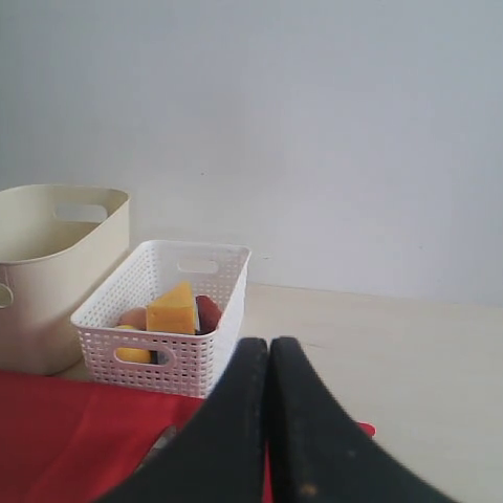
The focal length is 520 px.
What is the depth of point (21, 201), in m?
0.708
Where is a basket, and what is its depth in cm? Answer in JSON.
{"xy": [196, 361], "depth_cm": 49.1}
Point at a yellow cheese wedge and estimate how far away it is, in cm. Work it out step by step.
Pixel: (170, 313)
Endpoints: (147, 308), (194, 308)
Size in the image = 194 - 147 = 47 px
True size ≈ 4.8 cm
Depth = focal length · true size / size in the image = 520 · 4.8 / 47 = 53.1 cm
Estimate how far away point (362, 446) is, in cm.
7.4
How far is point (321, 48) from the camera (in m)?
0.614
